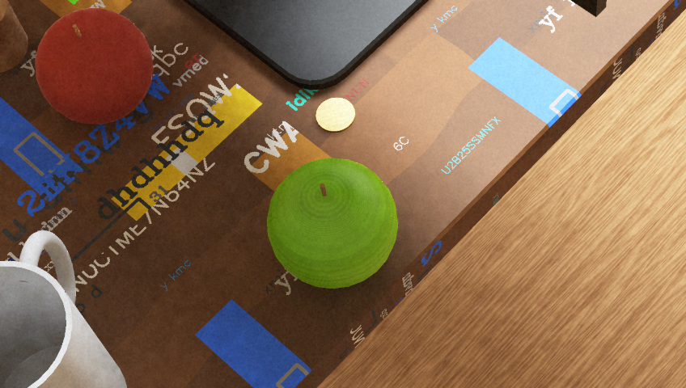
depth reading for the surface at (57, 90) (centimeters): 83.4
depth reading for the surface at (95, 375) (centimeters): 72.9
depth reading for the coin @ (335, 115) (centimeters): 85.9
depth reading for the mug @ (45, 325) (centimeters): 77.9
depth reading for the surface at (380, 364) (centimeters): 177.6
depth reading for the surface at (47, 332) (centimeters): 78.8
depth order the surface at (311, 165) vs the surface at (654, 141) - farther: surface at (654, 141)
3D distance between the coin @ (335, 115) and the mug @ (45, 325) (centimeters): 21.7
